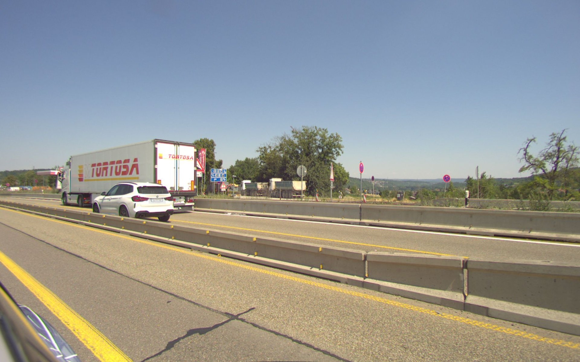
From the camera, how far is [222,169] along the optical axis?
5959 cm

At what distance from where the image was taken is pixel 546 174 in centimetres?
3746

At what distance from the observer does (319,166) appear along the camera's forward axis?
59951 millimetres

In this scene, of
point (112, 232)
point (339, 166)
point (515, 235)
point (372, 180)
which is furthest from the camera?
point (339, 166)

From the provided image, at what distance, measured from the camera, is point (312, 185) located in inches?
2308

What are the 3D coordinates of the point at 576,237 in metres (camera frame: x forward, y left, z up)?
(8.10, -7.84, -1.52)

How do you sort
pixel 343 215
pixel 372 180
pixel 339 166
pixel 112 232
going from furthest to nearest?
pixel 339 166, pixel 372 180, pixel 343 215, pixel 112 232

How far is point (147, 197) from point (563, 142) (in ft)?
152

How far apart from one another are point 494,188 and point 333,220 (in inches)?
2230

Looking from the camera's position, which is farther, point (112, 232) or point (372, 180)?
point (372, 180)

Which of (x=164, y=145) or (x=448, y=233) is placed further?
(x=164, y=145)

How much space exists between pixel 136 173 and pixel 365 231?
13.3m

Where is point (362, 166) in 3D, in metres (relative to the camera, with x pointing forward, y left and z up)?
(16.98, -4.36, 0.73)

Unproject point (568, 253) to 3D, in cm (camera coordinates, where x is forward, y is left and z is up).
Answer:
(713, -671, -169)

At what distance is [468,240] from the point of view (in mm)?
8981

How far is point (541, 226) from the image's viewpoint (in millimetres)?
8586

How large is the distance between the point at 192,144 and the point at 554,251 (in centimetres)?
1568

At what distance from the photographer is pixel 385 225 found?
11249 millimetres

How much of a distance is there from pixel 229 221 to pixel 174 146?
5.18m

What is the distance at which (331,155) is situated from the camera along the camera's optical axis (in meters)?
66.8

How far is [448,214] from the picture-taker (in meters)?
9.98

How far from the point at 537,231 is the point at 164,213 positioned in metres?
11.9

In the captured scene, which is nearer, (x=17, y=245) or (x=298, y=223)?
(x=17, y=245)
